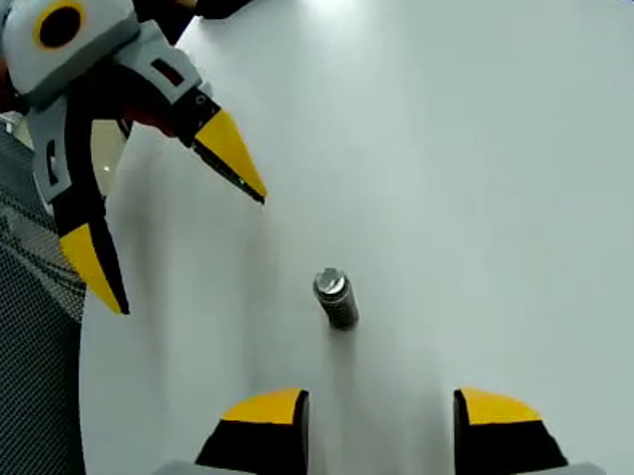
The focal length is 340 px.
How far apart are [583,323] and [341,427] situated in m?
0.16

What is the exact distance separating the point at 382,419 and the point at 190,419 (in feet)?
0.37

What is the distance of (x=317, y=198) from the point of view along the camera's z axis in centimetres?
22.8

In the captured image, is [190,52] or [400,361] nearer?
[400,361]

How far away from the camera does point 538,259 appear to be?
181mm

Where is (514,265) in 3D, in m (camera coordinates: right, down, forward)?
(0.120, 0.018, 0.182)

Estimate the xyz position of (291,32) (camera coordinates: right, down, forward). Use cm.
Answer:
(-4.0, -23.9, 34.8)

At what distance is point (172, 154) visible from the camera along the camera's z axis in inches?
10.84

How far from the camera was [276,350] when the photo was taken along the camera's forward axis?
0.18 m

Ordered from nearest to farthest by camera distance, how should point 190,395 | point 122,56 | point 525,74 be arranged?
1. point 122,56
2. point 190,395
3. point 525,74

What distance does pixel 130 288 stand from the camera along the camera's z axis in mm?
220

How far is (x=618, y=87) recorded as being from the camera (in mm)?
246

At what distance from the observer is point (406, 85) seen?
271mm

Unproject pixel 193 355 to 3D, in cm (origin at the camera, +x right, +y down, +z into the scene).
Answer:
(-7.8, 7.1, 19.1)

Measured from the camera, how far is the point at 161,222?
24.2cm

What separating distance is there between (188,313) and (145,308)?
0.123 ft

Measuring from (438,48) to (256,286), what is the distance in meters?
0.29

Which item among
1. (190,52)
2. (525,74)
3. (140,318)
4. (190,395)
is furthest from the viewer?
(190,52)

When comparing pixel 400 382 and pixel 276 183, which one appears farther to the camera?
pixel 276 183

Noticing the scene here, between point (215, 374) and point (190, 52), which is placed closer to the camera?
point (215, 374)

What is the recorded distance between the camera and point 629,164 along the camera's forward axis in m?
0.20

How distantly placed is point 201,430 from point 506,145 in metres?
0.29

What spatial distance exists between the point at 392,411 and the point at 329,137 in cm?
19.6
